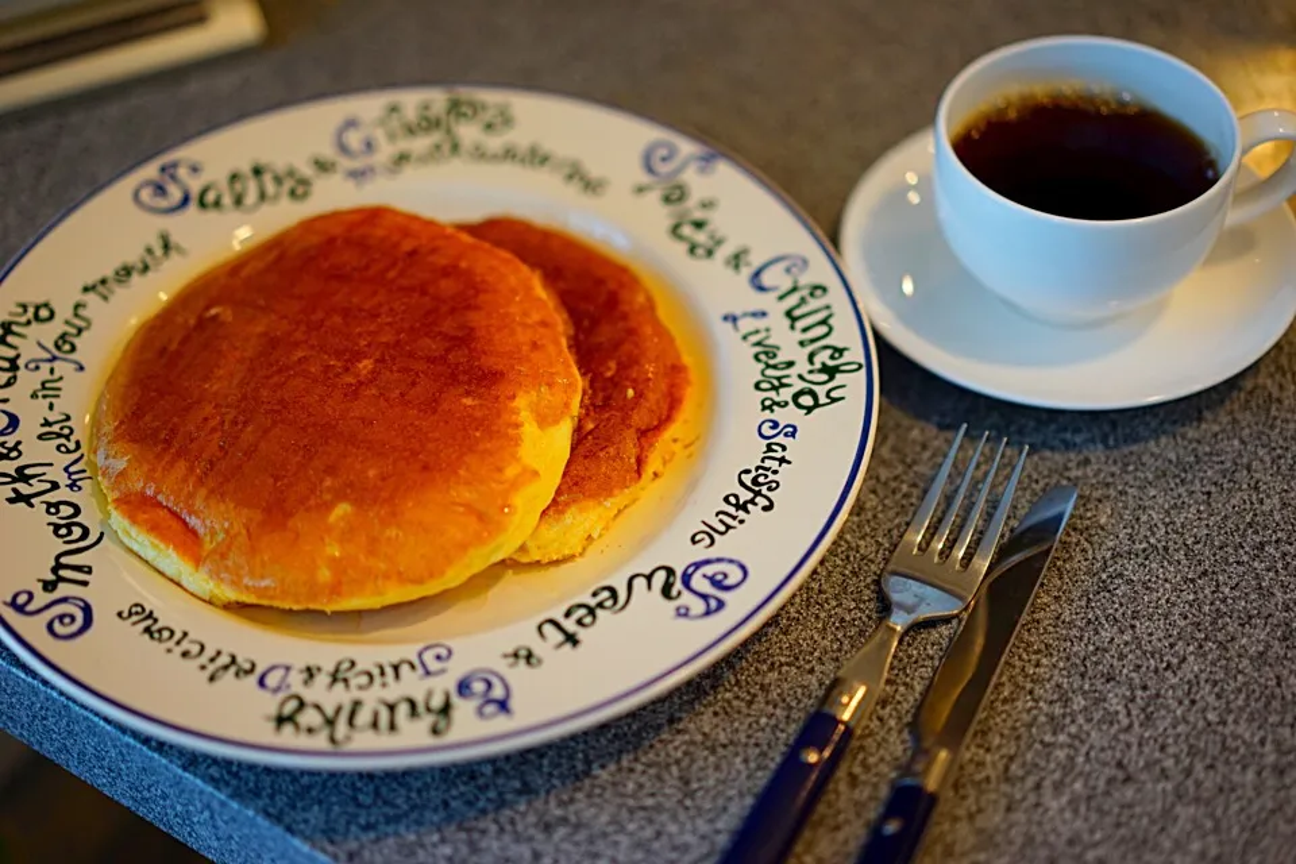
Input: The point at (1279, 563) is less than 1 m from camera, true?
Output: yes
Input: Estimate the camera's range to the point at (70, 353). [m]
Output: 0.532 m
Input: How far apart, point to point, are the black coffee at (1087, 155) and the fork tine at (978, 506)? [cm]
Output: 12.5 cm
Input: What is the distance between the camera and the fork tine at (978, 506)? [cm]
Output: 49.5 cm
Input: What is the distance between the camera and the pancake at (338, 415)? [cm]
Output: 48.4 cm
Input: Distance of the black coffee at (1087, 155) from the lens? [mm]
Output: 539 mm
